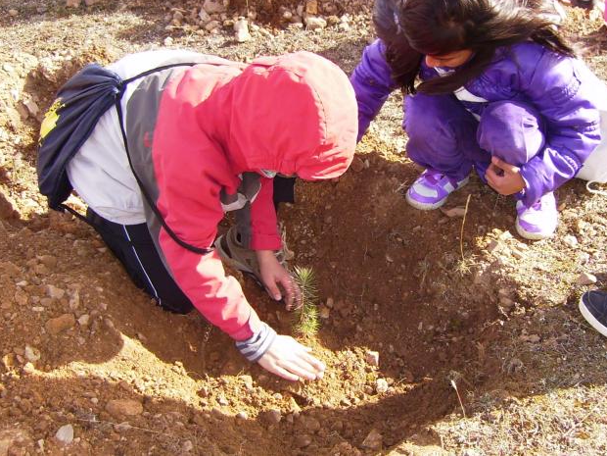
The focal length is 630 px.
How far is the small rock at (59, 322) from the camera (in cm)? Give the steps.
Opposite edges: (46, 329), (75, 318)
Physical size ≈ 10.9 cm
Apparent size = √((75 - 46)² + (329 - 318)²) = 31 px
Depth = focal length × physical size / apparent size = 630 × 10.9 / 31 = 221.5 cm
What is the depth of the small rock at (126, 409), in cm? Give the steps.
Opposite edges: (105, 408), (143, 408)
Physical size ≈ 12.4 cm
Apparent size = 143 - 105 = 38 px
Depth = focal length × physical size / apparent size = 630 × 12.4 / 38 = 205.6 cm
